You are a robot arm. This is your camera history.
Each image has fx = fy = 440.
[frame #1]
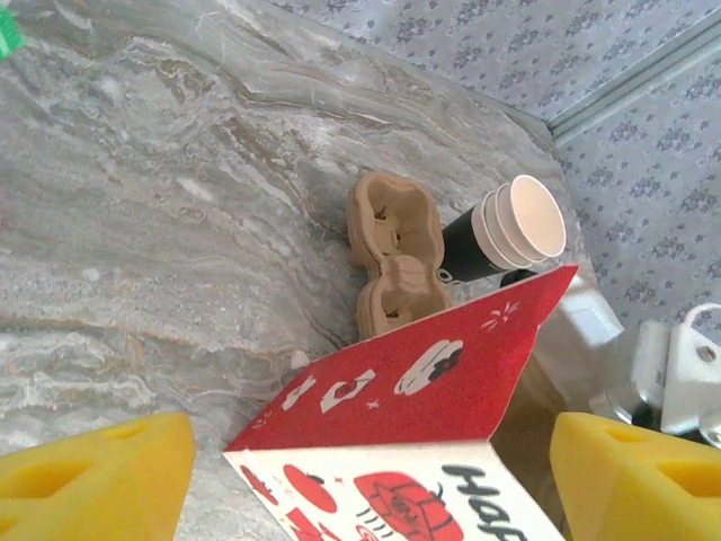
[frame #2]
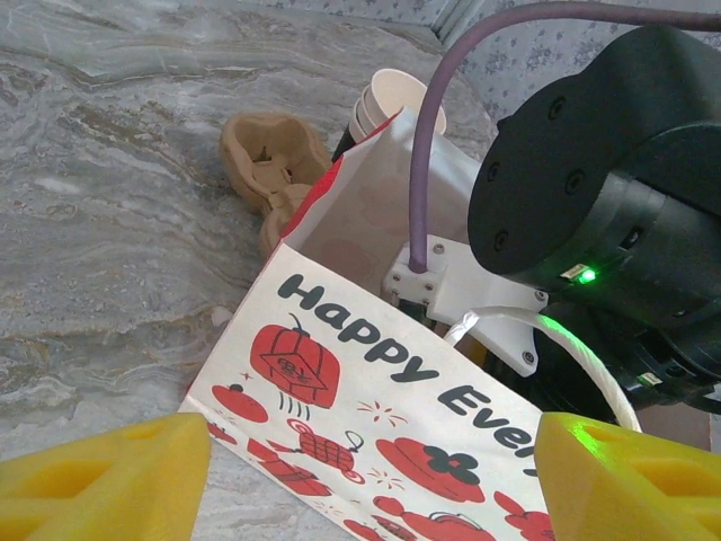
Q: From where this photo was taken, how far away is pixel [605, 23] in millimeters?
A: about 685 millimeters
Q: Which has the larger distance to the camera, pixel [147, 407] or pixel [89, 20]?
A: pixel [89, 20]
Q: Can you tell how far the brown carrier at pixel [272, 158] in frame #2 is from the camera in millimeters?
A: about 477 millimeters
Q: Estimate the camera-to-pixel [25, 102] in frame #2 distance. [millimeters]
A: about 401 millimeters
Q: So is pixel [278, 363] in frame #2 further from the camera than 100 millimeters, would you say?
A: yes
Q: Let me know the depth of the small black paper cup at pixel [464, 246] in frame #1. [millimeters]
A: about 465 millimeters
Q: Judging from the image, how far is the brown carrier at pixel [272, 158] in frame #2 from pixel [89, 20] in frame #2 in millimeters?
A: about 250 millimeters
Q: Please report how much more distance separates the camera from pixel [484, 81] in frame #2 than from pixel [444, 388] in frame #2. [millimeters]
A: about 697 millimeters
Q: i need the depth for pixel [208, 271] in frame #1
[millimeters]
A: about 377 millimeters
